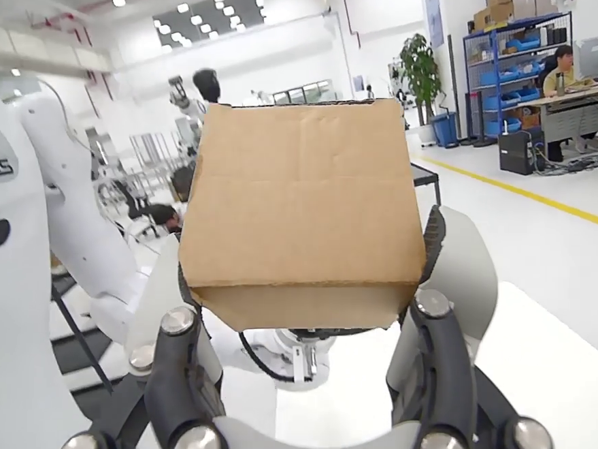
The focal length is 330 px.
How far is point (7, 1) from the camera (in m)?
4.196
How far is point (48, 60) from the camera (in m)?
4.916
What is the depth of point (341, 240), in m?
0.101
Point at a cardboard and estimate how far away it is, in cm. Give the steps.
Pixel: (302, 230)
Edges: (185, 219), (417, 212)
Apparent span = √((417 − 185)² + (219 − 212)²) = 232 px
Actual span ≈ 7.4 cm
Depth = focal length × actual span / apparent span = 330 × 7.4 / 232 = 10.5 cm
